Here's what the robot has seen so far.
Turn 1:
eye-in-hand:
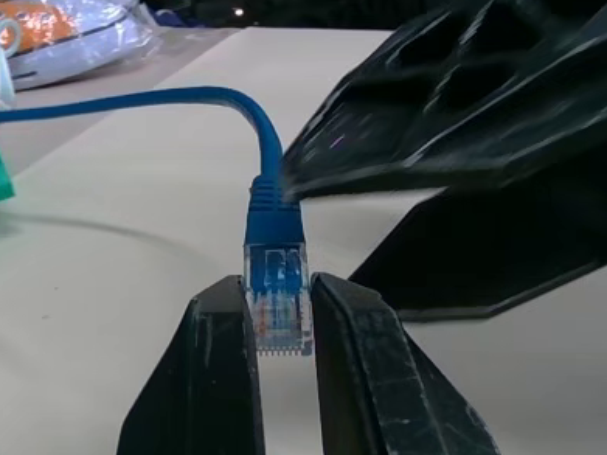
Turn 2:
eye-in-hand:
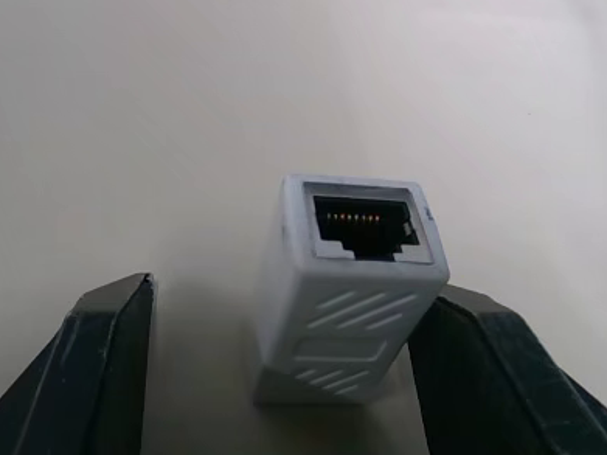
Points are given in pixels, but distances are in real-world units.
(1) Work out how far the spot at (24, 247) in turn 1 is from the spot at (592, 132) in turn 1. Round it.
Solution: I get 25 centimetres.
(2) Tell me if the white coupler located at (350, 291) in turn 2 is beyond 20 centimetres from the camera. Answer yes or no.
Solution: no
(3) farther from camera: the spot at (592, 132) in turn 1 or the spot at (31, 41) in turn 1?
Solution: The spot at (31, 41) in turn 1 is the farther one.
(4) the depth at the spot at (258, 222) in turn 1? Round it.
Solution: Looks like 11 centimetres.
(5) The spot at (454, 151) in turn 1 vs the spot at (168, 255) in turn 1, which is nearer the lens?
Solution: The nearer one is the spot at (454, 151) in turn 1.
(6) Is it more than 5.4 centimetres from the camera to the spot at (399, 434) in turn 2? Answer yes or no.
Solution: yes
